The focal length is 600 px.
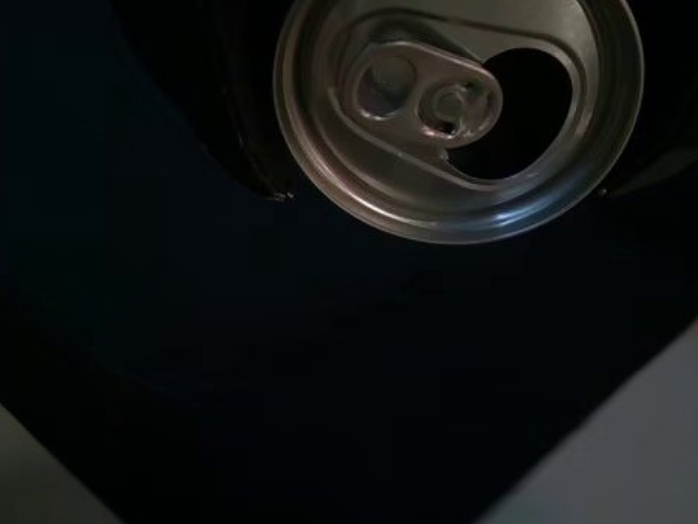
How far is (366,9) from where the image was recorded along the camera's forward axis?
75 millimetres

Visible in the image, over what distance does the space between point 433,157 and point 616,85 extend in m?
0.027

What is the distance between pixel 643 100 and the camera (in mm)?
86

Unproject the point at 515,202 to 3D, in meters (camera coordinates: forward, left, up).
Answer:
(0.094, -0.027, 0.009)

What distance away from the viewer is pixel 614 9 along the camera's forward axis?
73mm

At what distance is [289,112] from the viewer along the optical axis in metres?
0.085

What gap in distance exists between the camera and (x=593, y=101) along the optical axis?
0.082 meters

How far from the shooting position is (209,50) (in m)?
0.074

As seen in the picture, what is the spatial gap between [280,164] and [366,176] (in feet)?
0.046

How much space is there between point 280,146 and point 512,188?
1.45 inches

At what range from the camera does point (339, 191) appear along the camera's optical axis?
0.308ft

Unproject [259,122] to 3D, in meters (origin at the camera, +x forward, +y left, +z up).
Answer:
(0.087, 0.013, 0.020)

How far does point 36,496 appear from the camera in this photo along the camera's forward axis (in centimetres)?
83.3

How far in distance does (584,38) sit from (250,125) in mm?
47

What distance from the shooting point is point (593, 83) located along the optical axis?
0.080 meters

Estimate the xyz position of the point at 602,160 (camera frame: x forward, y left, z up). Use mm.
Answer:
(86, -38, 15)
